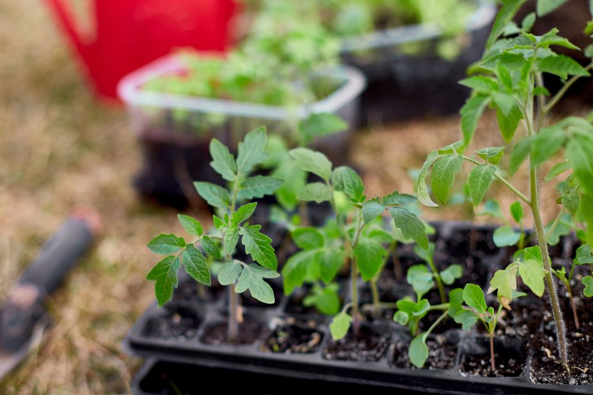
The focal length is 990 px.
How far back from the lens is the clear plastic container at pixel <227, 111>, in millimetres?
839 mm
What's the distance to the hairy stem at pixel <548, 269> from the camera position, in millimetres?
558 mm
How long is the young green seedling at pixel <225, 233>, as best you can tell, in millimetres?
125 mm
